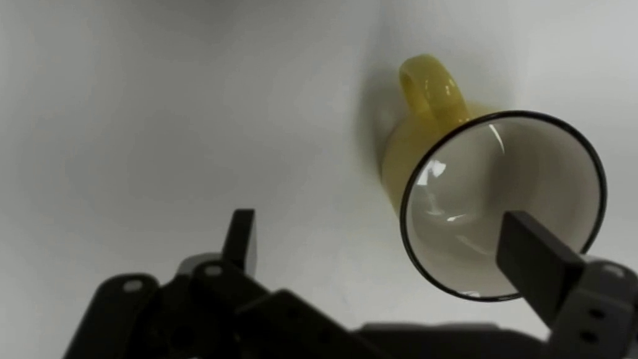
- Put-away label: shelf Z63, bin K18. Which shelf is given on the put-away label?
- The label gives shelf Z63.
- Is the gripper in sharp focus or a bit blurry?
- A bit blurry
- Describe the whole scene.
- A yellow mug with a pale inside and a dark rim is on a plain, light surface. Dark gripper fingers reach in from the bottom of the view, and one of them overlaps the mug's opening.
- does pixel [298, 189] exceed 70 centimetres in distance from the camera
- No
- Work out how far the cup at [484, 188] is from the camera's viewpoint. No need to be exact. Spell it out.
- Thirty centimetres
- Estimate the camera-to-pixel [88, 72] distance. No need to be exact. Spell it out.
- Twenty-seven centimetres
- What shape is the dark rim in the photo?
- Round, like a ring
